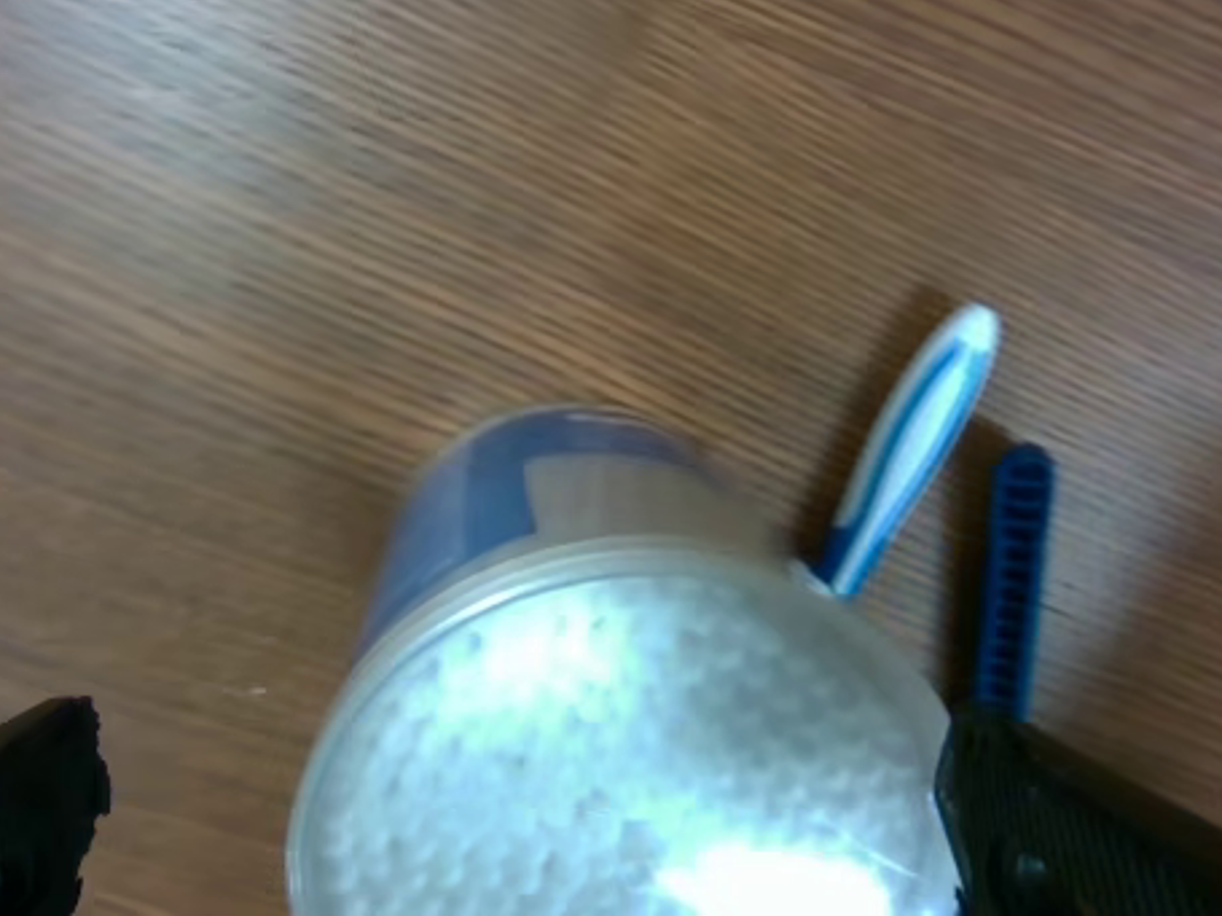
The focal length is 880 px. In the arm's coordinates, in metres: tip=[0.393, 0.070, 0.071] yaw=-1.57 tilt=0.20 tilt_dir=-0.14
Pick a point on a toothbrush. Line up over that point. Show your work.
Toothbrush: pixel (933, 401)
Where the gripper would land: (516, 713)
Gap right in the picture ≈ 0.081 m
Gap up in the picture ≈ 0.022 m
Picture right, in the arm's axes = (cos(yaw), sin(yaw)) = (cos(-1.57), sin(-1.57)) = (0.001, -1.000)
Picture up, in the arm's axes = (-sin(yaw), cos(yaw)) = (1.000, 0.001)
Move = gap right * picture right + gap up * picture up = 0.081 * (0.001, -1.000) + 0.022 * (1.000, 0.001) = (0.022, -0.081) m
New position = tip + move = (0.393, 0.070) + (0.022, -0.081) = (0.415, -0.011) m
Distance to move = sqrt(0.022^2 + (-0.081)^2) = 0.084 m
Already lined up (within 0.02 m)? 0.084 >= 0.02, so no
